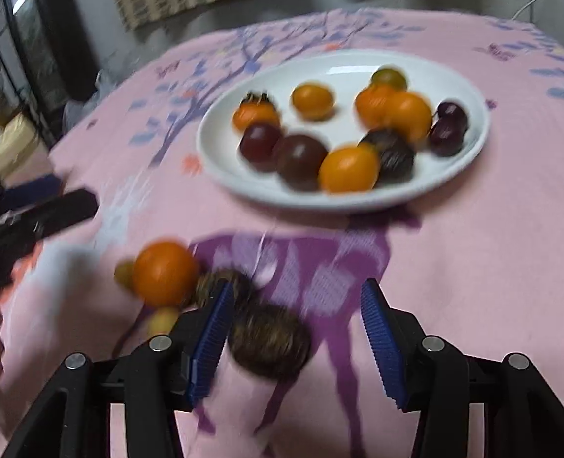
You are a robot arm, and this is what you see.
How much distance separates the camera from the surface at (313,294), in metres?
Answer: approx. 0.168 m
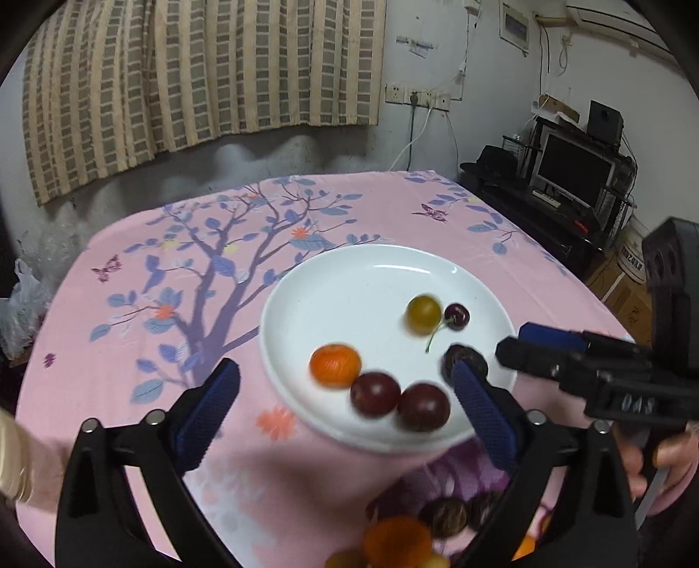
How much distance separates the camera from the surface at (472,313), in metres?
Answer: approx. 0.288 m
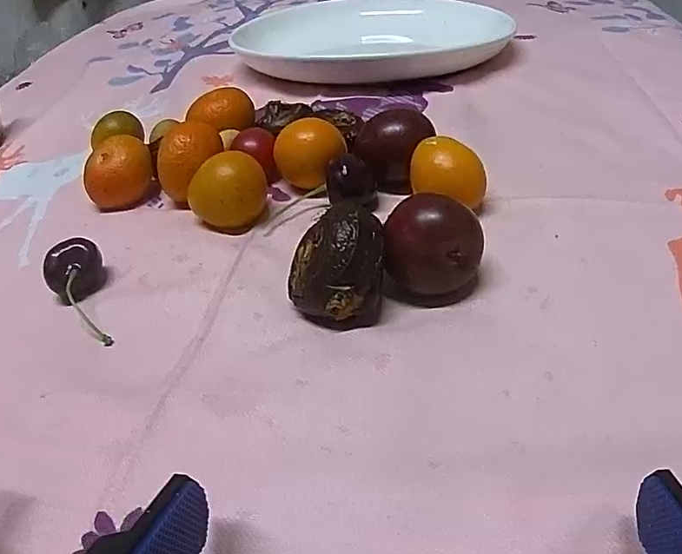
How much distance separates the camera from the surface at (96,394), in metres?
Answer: approx. 0.176 m
